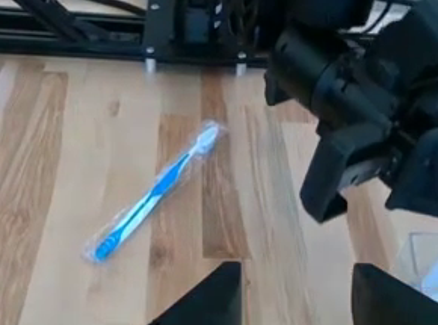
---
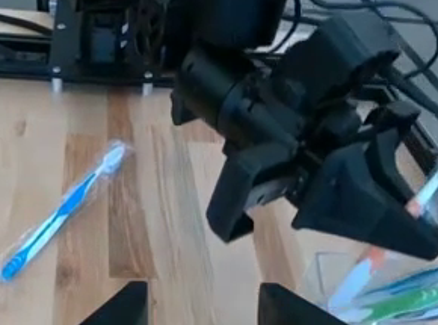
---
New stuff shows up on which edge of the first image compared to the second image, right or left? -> Left.
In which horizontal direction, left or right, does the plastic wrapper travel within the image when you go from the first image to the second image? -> Left.
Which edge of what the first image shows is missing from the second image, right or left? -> Left.
